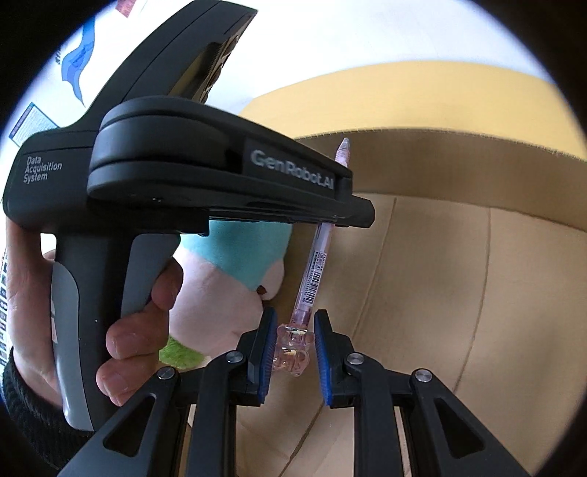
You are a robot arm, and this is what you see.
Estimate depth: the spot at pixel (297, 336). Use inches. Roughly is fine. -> 4 in.
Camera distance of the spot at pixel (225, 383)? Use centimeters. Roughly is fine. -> The spot at pixel (225, 383) sits about 6 cm away.
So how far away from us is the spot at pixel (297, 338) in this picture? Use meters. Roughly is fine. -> Depth: 0.11 m.
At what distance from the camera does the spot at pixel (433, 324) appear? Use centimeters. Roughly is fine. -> I'd say 15 cm.
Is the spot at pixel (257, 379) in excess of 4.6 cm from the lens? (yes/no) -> Yes
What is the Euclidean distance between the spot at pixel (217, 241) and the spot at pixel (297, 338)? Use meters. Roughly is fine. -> My estimate is 0.09 m.
